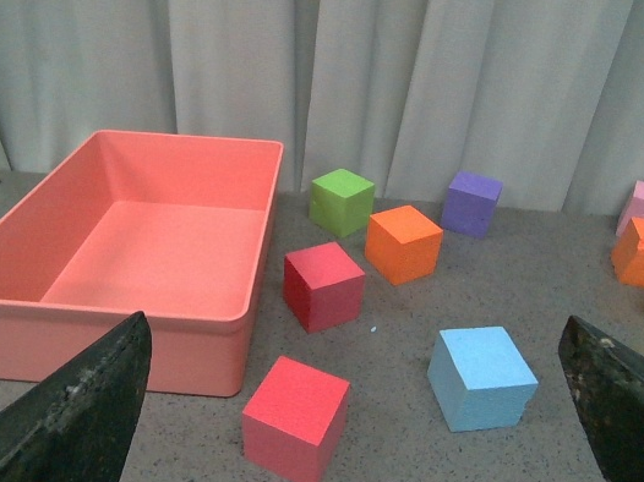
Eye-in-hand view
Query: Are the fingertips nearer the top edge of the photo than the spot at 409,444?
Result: yes
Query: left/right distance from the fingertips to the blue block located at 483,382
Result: 12.7 cm to the right
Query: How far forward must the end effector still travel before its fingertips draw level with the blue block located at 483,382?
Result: 19.4 cm
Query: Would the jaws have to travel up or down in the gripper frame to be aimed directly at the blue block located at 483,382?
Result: down
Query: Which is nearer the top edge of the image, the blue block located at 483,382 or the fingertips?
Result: the fingertips
